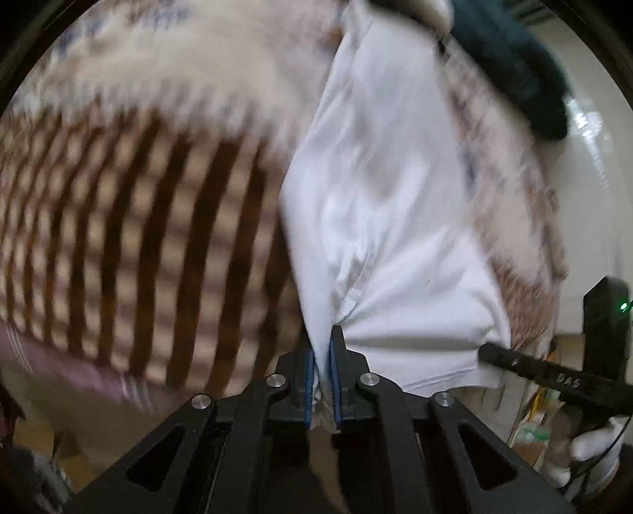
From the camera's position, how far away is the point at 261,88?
13.9 cm

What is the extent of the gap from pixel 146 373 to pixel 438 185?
310 millimetres

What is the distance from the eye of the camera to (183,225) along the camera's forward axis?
0.127m

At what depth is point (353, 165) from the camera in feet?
0.627

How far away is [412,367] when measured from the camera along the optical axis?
176 millimetres

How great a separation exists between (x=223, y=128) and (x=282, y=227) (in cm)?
7.9

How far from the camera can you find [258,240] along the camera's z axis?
0.149 meters

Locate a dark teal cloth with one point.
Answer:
[514, 67]

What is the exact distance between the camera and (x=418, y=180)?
0.726ft

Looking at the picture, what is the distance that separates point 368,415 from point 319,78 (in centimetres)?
23.1

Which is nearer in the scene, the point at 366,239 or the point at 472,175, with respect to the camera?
the point at 366,239

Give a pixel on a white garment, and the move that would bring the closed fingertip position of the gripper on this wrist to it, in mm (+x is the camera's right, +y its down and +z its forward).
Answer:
(388,206), offset (60, -87, 68)

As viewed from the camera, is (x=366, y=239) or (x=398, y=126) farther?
(x=398, y=126)

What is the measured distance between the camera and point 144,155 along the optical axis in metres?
0.109

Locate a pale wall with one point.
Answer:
(594, 166)

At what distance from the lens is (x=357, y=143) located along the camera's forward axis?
0.196m

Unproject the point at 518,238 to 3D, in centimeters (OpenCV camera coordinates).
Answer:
(35.6, -5.0, 32.4)

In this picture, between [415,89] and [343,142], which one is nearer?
[343,142]

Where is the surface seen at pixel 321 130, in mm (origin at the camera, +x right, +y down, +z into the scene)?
(3, -107, 171)

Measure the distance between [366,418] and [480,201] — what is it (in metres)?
0.313
